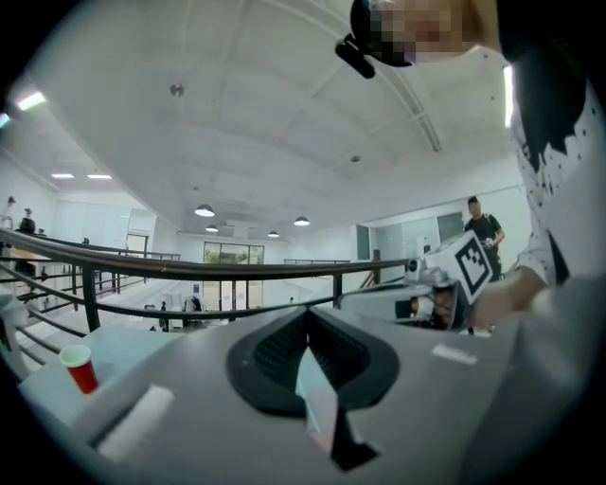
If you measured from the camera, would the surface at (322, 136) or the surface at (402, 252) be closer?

the surface at (322, 136)

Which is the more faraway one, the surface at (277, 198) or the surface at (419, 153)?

the surface at (277, 198)

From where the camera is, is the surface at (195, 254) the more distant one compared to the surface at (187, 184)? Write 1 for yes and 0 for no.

1

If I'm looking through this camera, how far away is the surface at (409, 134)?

2.43 meters

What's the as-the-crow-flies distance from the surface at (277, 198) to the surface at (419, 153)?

5.25 meters

